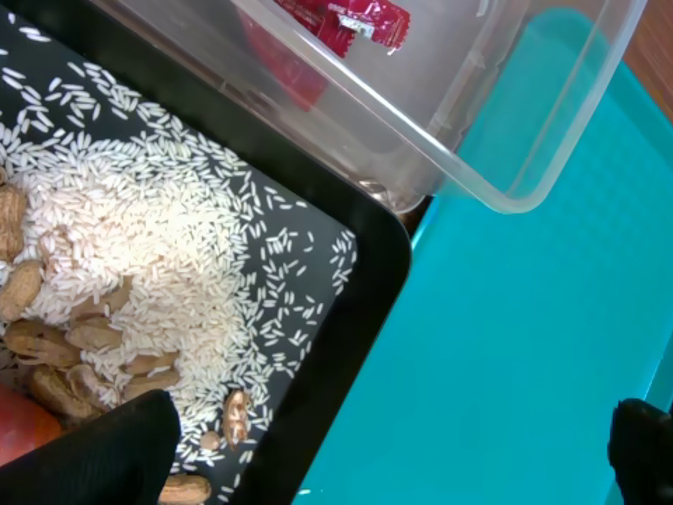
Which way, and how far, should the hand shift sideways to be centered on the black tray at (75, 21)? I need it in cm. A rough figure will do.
left 12
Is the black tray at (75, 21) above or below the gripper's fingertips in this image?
above
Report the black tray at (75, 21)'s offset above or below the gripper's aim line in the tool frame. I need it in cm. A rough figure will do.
up 8
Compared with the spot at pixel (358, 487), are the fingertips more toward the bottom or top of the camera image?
top
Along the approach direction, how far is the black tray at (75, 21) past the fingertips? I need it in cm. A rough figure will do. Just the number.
12
